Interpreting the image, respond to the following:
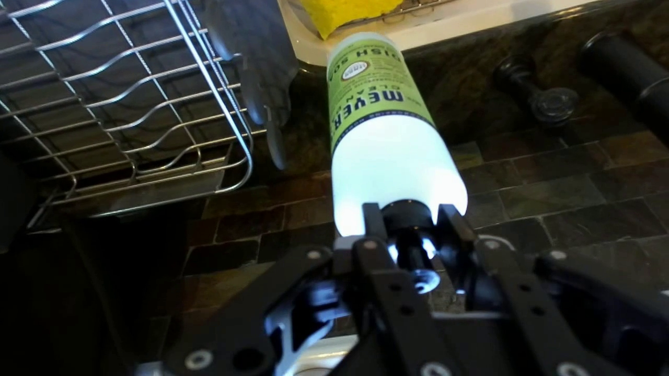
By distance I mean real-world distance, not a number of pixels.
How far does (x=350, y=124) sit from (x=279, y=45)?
0.25m

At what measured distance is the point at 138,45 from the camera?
1.237 feet

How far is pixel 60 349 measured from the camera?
378 millimetres

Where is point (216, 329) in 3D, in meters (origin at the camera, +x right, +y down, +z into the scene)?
(-0.028, 0.032, 0.088)

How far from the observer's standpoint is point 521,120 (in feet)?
1.64

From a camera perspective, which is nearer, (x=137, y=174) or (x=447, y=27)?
(x=447, y=27)

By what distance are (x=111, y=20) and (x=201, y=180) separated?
0.581ft

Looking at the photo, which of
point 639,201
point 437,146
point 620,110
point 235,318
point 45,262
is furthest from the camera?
point 620,110

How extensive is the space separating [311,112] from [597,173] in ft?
1.12

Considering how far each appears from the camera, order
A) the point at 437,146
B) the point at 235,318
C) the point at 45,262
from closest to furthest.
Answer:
the point at 235,318
the point at 437,146
the point at 45,262

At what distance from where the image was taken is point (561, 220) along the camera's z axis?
1.321 ft

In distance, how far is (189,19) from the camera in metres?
0.35

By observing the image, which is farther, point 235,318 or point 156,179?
point 156,179

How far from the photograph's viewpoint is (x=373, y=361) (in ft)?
0.27

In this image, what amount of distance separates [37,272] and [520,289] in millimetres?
501

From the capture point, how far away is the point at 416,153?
17.1cm

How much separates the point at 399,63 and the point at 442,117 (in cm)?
26.8

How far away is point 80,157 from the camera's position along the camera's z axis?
1.558 ft

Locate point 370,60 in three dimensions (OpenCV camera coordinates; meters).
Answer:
(0.021, -0.081, 0.239)

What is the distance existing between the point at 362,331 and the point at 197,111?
38.9 centimetres

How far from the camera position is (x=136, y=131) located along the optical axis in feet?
1.46

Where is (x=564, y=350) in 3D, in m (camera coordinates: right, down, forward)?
(0.044, 0.031, 0.074)

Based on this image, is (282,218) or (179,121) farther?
(282,218)
